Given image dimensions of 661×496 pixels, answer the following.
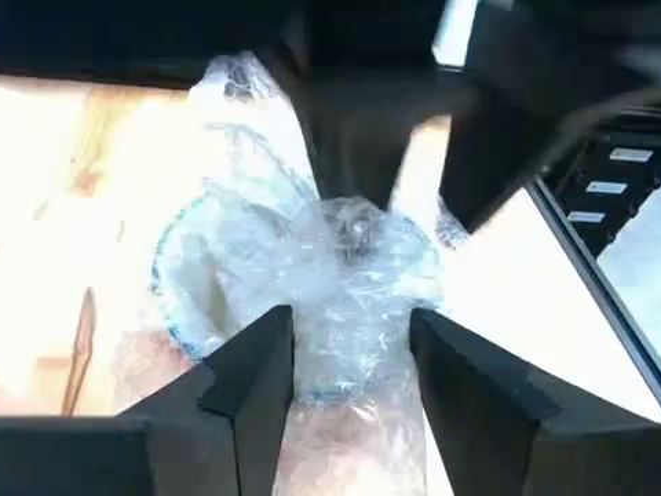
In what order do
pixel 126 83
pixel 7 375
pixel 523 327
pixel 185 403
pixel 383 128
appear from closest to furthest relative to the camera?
pixel 185 403 < pixel 383 128 < pixel 7 375 < pixel 523 327 < pixel 126 83

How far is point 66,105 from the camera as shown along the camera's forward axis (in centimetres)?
32.6

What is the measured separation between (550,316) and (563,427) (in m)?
0.220

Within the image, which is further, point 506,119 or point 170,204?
point 170,204

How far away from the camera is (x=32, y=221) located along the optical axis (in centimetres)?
24.5

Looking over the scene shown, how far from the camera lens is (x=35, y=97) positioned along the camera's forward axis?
32.8cm

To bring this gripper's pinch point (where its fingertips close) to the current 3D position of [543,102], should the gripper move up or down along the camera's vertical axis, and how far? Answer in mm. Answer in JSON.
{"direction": "up", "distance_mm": 57}

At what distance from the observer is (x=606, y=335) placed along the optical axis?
0.251 m

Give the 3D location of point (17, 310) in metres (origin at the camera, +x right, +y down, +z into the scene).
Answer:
(-0.149, 0.030, 0.205)

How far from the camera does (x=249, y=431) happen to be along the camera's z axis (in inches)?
2.43

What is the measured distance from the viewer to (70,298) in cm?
21.4

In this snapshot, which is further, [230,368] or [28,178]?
[28,178]

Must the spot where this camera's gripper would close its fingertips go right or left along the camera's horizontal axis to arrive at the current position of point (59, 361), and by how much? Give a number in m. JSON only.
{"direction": "left", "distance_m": 0.126}

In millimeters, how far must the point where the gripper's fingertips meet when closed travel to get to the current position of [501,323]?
162

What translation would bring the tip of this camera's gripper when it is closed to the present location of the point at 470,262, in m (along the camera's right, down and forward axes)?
(0.078, -0.012, 0.165)

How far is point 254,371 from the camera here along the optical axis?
0.233ft

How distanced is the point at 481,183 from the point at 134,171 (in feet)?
0.757

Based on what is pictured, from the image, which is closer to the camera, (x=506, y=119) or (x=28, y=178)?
(x=506, y=119)

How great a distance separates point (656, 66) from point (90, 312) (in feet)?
0.753

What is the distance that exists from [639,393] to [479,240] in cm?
11.7

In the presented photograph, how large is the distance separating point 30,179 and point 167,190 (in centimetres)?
8.3

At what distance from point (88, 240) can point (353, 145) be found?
0.193m

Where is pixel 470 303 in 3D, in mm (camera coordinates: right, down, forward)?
(78, 31, 251)

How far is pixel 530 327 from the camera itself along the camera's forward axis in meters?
0.246

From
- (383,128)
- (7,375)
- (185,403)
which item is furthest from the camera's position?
(7,375)

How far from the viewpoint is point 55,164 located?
0.916 feet

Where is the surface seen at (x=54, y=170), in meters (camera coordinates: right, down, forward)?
(-0.175, -0.049, 0.276)
